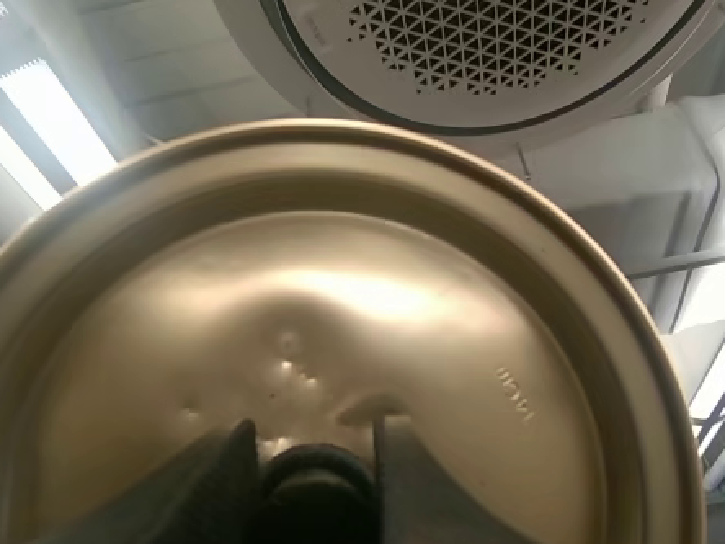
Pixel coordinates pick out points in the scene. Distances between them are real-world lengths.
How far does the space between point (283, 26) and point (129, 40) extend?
119.2 centimetres

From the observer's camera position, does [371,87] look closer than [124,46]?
Yes

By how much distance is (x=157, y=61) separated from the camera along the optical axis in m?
2.14

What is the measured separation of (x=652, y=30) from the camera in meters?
1.13

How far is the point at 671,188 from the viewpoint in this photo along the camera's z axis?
1.73 meters

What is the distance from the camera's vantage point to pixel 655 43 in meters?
1.16

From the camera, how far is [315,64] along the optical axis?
3.757ft

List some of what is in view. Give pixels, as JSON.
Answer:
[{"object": "gold lid", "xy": [338, 355]}]

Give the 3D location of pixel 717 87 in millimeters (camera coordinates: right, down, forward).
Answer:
(1079, -562, 1889)

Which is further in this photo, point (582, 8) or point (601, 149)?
point (601, 149)

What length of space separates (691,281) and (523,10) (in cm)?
141.5

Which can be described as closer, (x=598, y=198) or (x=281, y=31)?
(x=281, y=31)

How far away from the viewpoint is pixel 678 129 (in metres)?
1.82

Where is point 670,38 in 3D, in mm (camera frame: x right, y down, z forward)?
(574, -436, 1167)

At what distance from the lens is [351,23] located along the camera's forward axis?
3.517 ft

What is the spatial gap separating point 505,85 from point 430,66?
15.8 centimetres

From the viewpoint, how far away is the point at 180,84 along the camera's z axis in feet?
7.30

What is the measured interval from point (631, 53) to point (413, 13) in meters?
0.43
